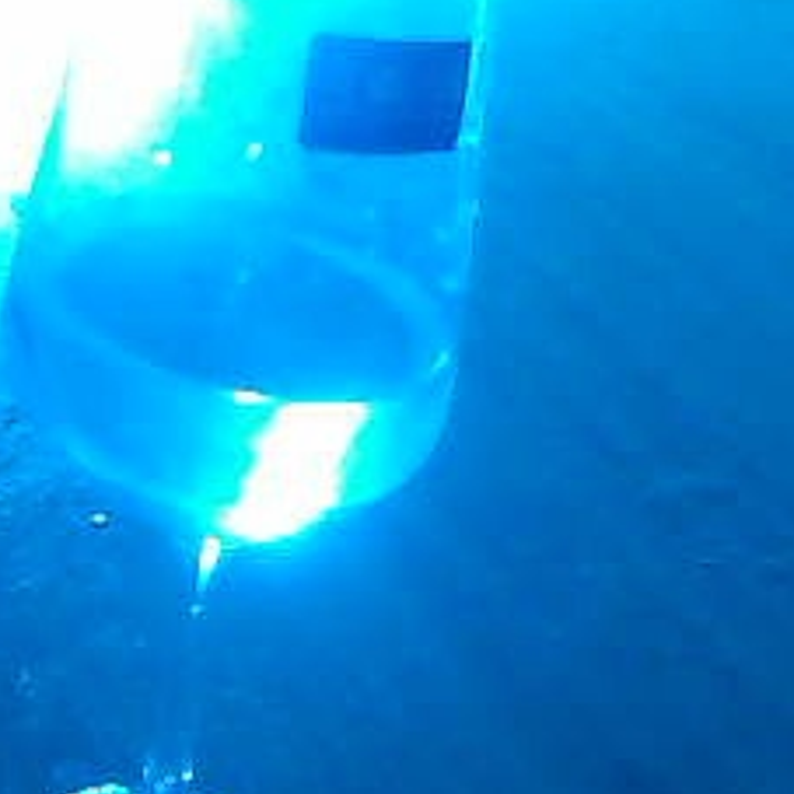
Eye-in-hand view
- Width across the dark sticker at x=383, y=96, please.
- 15 mm
